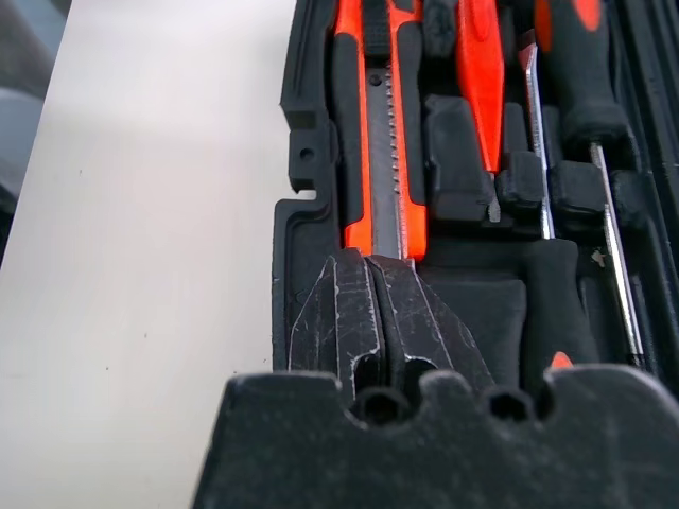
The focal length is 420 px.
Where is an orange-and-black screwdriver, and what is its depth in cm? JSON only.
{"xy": [378, 34], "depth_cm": 17.7}
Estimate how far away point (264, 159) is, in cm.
18.0
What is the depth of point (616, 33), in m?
0.177
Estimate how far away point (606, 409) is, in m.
0.056
